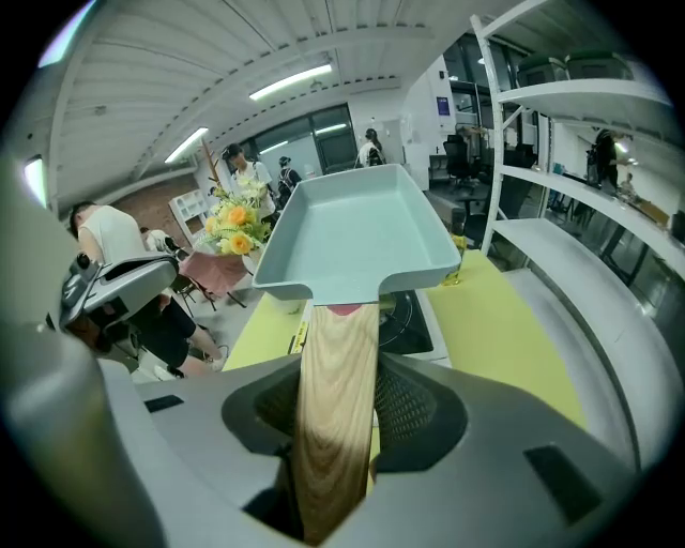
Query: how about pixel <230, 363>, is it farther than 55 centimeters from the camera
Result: No.
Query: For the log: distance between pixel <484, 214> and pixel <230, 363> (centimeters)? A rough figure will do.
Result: 231 centimeters.
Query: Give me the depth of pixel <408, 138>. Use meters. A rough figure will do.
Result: 2.71 meters.
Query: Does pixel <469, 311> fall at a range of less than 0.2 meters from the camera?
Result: No.
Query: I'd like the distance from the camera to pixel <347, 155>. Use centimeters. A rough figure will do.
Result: 343 centimeters.
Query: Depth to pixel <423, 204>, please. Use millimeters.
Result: 141 millimeters.
